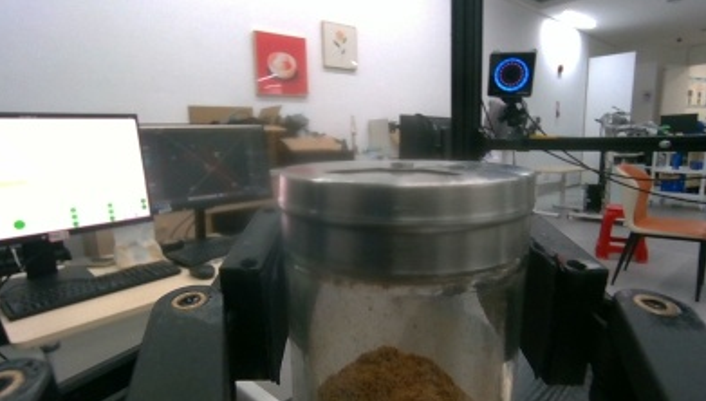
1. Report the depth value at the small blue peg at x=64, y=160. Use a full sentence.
This image doesn't seem to have a small blue peg in it.
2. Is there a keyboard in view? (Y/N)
Y.
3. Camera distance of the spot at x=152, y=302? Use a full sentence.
Relative to the camera, the spot at x=152, y=302 sits at a depth of 1.027 metres.
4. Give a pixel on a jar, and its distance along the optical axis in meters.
x=403, y=284, 0.063 metres
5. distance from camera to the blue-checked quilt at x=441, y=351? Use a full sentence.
I don't see a blue-checked quilt.
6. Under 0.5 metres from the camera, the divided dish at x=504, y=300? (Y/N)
The camera can't see the divided dish from here.
